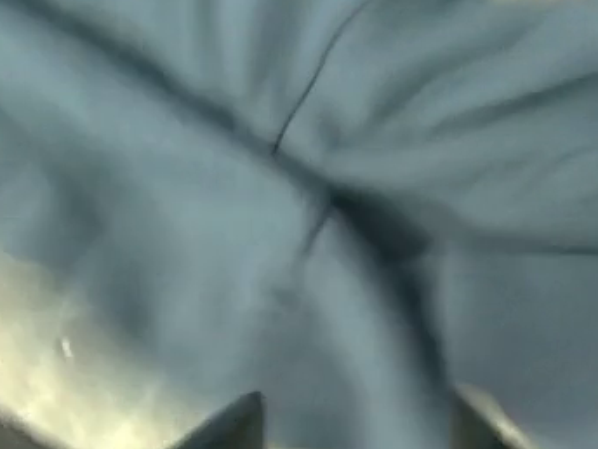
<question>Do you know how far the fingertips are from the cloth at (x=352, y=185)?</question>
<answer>Around 8.9 cm, I'd say.</answer>
